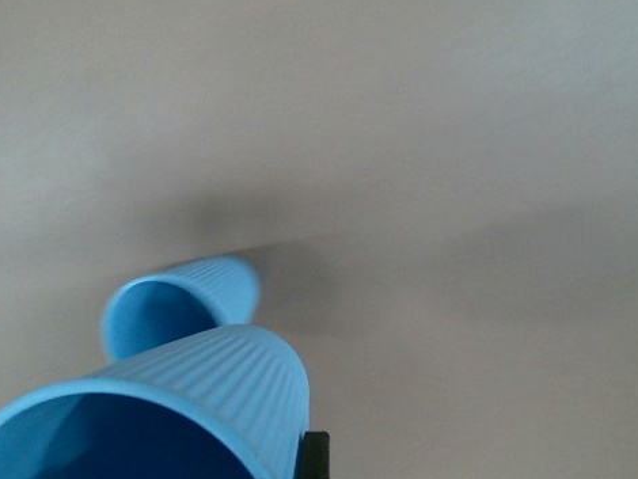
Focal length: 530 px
### Assess if the spot at pixel (65, 259) is at a larger distance from the camera than the spot at pixel (444, 57). Return a boolean.
True

### Work out how far the spot at pixel (441, 322) is from the camera's viewpoint. Give it in centimetres.
39.3

### Tell me how far into the scene the spot at pixel (21, 31) sits, measured from the camera. Give it in centimetres.
39.3

### Tell me the distance from the viewpoint to the spot at pixel (460, 147). Give it in centimetres.
36.3

### For the log: distance between the spot at pixel (444, 57) and the spot at pixel (114, 240) (centimetres)?
28.2

### The spot at pixel (21, 31) and the spot at pixel (84, 53): distance (centimetres)?
5.0

### Depth reading at the spot at pixel (84, 53) (centimetres)?
38.9

